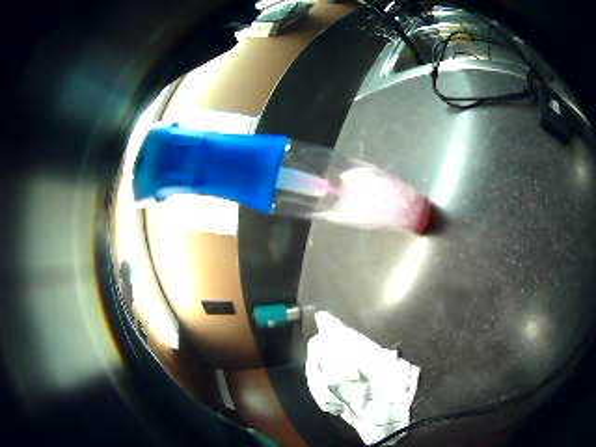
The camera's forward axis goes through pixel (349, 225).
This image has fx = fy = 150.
farther-by pixel (x=365, y=272) vs pixel (x=453, y=321)	12.3 cm
pixel (x=367, y=248) minus pixel (x=364, y=200) depth	14.5 cm
line length pixel (x=365, y=272) to pixel (x=358, y=153)	22.5 cm
Distance (pixel (x=364, y=200), pixel (x=403, y=280))	13.6 cm
lens-to-pixel (x=403, y=280) distance	18.4 cm
camera depth of pixel (x=472, y=166)	12.2 cm
depth of pixel (x=358, y=153)	28.4 cm
